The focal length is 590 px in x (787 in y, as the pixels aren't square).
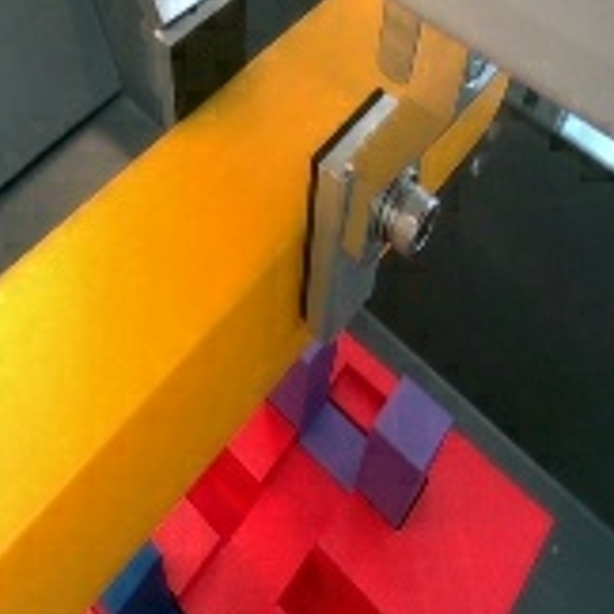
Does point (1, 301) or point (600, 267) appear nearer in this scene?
point (1, 301)

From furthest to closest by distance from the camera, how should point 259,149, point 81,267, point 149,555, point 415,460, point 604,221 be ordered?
1. point 604,221
2. point 415,460
3. point 149,555
4. point 259,149
5. point 81,267

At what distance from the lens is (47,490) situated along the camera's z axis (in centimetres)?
8.4

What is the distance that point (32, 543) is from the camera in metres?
0.084

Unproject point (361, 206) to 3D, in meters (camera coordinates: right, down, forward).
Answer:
(0.010, -0.013, 0.109)

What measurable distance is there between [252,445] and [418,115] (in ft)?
0.834

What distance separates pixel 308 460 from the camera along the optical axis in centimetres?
35.7

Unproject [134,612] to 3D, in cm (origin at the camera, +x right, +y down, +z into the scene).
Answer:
(-7.9, 10.5, 25.8)

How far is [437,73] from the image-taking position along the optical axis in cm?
11.2

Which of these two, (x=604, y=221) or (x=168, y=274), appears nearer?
(x=168, y=274)

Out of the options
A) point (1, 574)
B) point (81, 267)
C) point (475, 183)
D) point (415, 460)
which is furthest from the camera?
point (475, 183)

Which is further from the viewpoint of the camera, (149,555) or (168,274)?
(149,555)

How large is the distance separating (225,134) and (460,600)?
25.8cm

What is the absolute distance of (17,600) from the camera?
86 millimetres

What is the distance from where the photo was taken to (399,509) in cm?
31.9

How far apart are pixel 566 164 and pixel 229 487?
227mm

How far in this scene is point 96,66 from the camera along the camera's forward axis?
1.782 feet

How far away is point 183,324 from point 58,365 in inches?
0.87

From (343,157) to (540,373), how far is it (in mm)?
315

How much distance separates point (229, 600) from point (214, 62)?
0.240 m

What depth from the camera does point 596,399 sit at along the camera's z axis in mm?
368

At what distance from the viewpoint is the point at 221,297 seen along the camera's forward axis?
10.7 cm

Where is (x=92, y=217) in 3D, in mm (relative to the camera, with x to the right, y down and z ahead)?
(-42, -13, 113)
